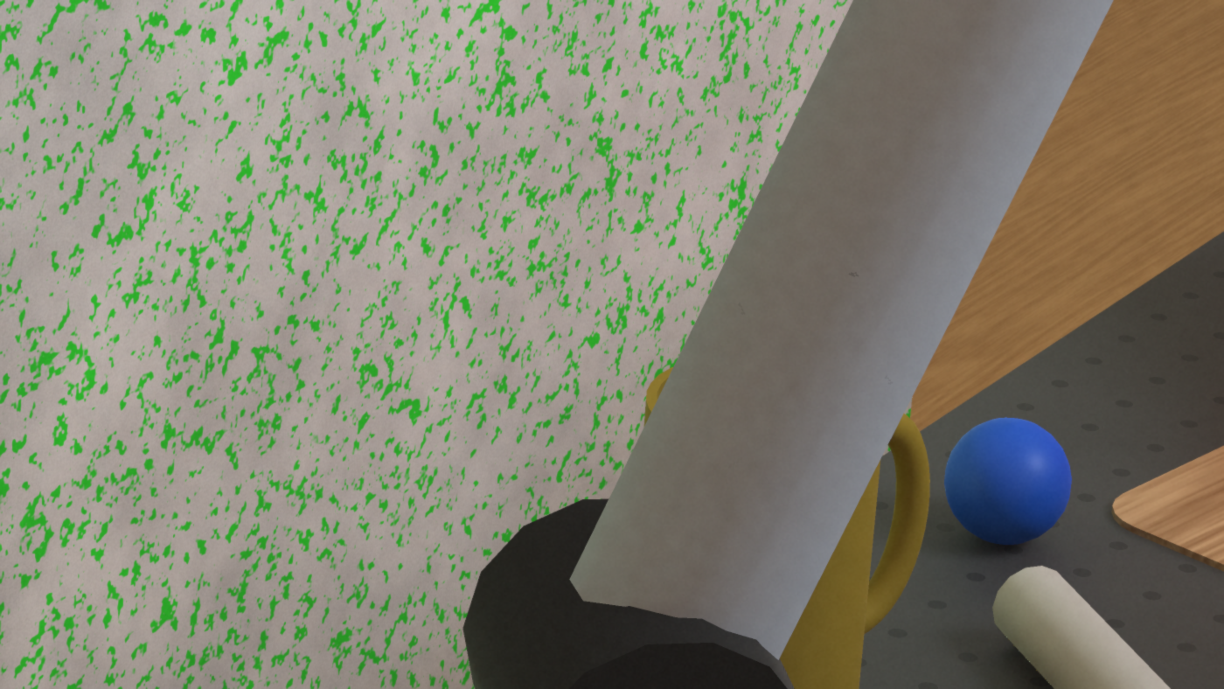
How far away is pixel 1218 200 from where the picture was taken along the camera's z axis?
3.964 m

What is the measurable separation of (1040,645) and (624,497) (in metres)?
0.381

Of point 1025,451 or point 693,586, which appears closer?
point 693,586

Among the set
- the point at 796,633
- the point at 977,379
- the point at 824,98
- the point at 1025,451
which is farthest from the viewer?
the point at 977,379

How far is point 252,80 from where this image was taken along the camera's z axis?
1.606 m

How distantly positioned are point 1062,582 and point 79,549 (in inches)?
12.46

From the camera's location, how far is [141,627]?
1638 millimetres

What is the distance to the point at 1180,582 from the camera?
1.568m

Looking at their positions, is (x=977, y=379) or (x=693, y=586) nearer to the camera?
(x=693, y=586)

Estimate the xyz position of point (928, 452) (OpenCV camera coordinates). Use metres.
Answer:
(0.103, 0.035, 1.643)

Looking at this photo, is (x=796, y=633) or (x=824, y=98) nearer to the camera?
(x=824, y=98)

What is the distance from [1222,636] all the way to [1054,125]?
2.574m

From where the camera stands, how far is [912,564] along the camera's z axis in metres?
1.476

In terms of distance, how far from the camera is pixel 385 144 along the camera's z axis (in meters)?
1.685

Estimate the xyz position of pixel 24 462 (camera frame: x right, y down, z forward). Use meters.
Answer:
(-0.182, 0.036, 1.556)

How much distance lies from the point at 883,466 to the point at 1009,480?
3.11 inches

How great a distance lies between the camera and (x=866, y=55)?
1.089 m

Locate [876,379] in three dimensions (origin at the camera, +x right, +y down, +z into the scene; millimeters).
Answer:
(58, 8, 1107)

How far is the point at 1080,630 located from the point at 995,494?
3.67 inches

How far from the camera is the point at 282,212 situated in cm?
164.2

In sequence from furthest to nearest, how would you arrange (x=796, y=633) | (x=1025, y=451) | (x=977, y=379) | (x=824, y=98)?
(x=977, y=379), (x=1025, y=451), (x=796, y=633), (x=824, y=98)

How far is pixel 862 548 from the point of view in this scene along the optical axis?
1413 millimetres

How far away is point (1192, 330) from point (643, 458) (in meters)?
0.651
